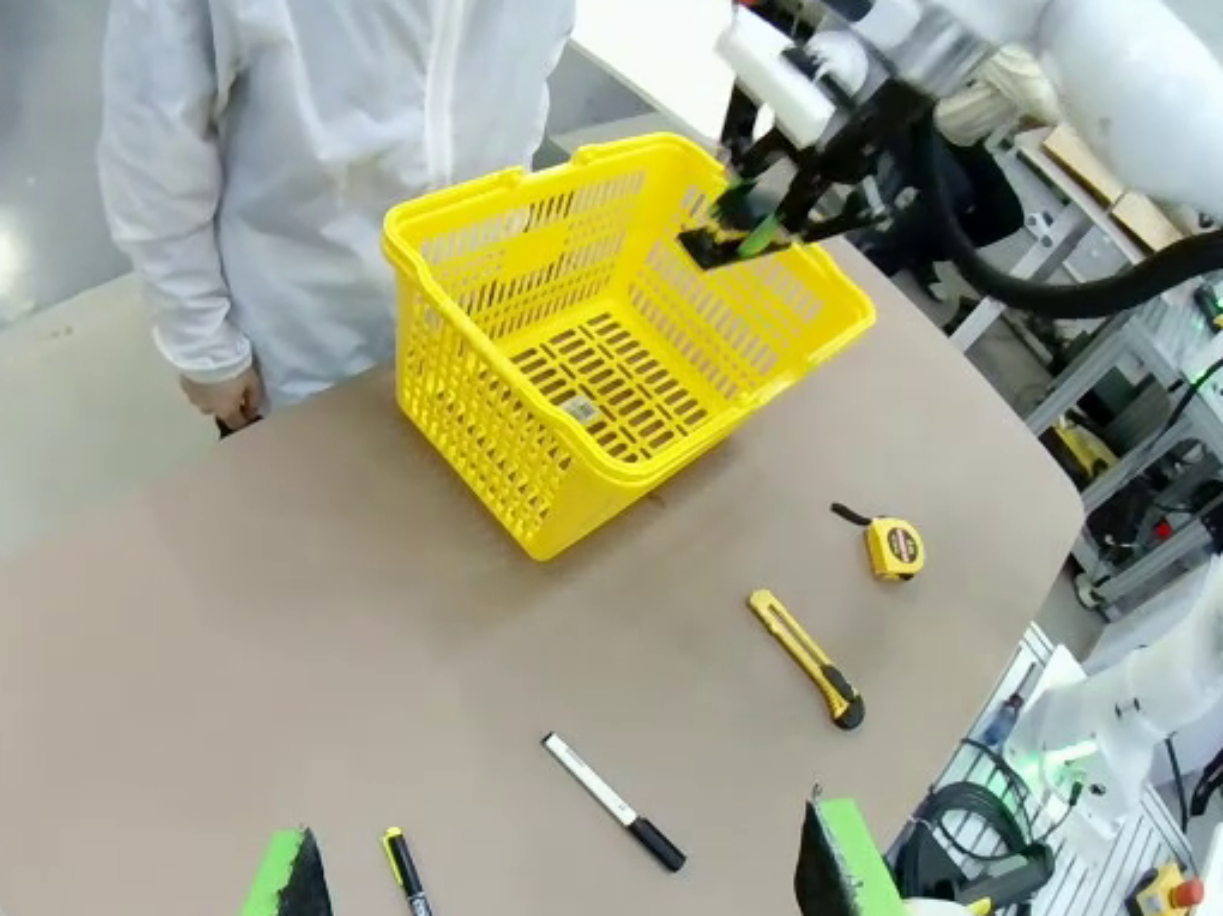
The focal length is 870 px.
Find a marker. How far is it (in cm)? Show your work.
Pixel: (631, 821)
Endpoints: (548, 734), (680, 866)
Span in pixels = √((680 − 548)² + (866 − 734)²) = 187 px
Physical span ≈ 13.7 cm
Depth = focal length × physical span / span in pixels = 870 × 13.7 / 187 = 63.7 cm
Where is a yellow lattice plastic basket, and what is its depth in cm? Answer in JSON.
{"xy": [574, 360], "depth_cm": 79.1}
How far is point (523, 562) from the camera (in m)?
0.68
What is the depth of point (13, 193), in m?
1.88
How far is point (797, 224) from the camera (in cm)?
50.0
